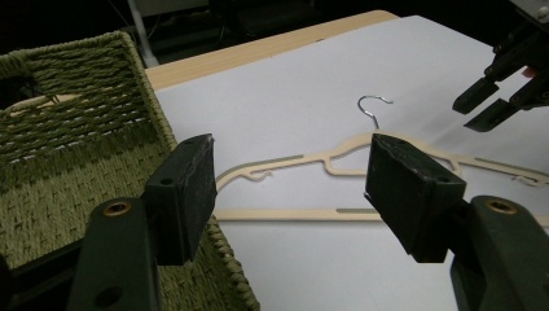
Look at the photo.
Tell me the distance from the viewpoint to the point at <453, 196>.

~7.2 cm.

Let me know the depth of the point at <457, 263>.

~7.0 cm.

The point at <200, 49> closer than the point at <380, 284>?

No.

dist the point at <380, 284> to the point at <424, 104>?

~28.5 cm.

